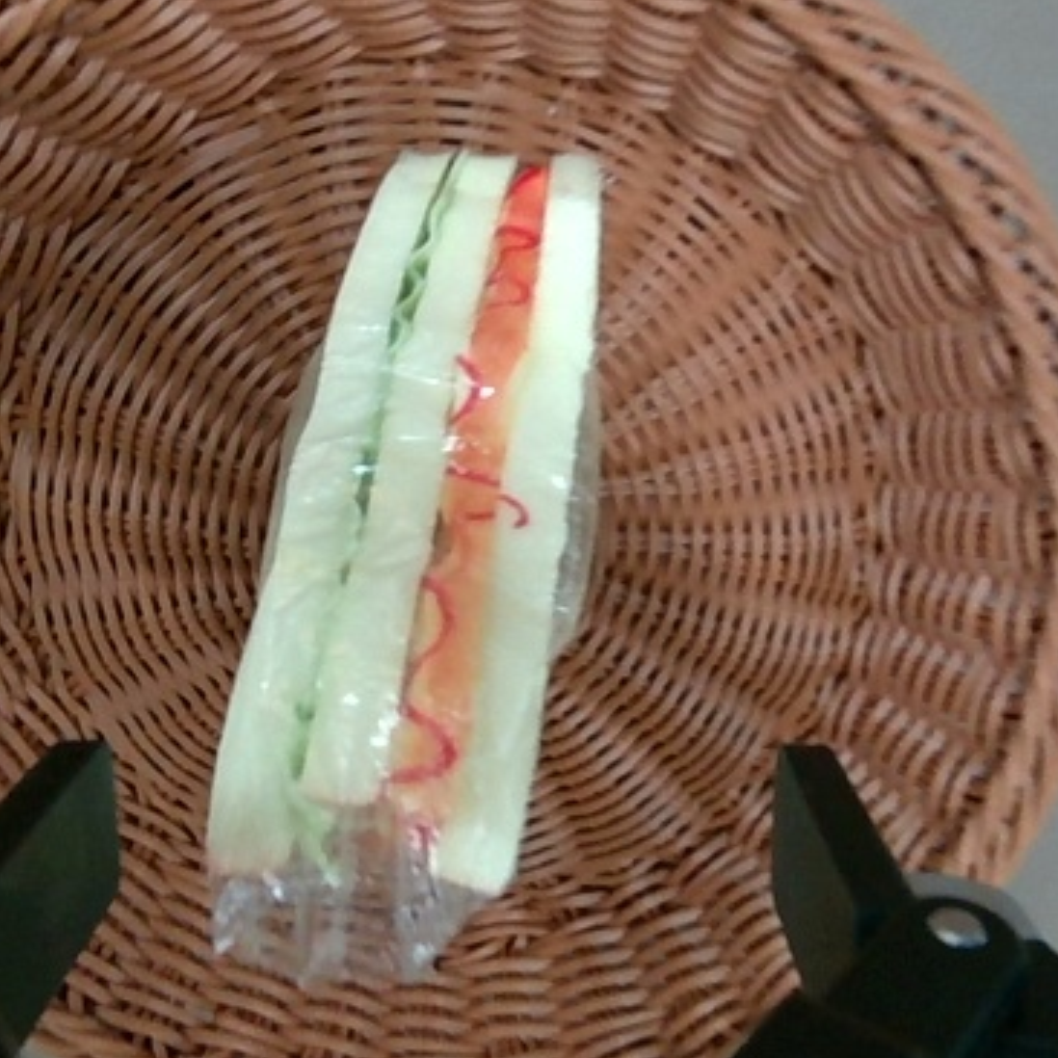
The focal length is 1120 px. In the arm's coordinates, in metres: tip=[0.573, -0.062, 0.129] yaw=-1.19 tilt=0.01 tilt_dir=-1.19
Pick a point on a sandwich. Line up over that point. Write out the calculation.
Sandwich: at (429, 565)
Going straight down, the gripper lands at: (457, 730)
Offset right in the image ≈ -0.005 m
Offset up in the image ≈ 0.020 m
Image right, in the arm's axes = (cos(yaw), sin(yaw)) = (cos(-1.19), sin(-1.19)) = (0.372, -0.928)
Image up, in the arm's axes = (-sin(yaw), cos(yaw)) = (0.928, 0.372)
Move = offset right × image right + offset up × image up = -0.005 × (0.372, -0.928) + 0.020 × (0.928, 0.372) = (0.017, 0.012) m
New position = tip + move = (0.573, -0.062) + (0.017, 0.012) = (0.590, -0.050) m
Length of the move = √(0.017² + 0.012²) = 0.021 m
Already lined up (within 0.02 m)? 0.021 ≥ 0.02, so no
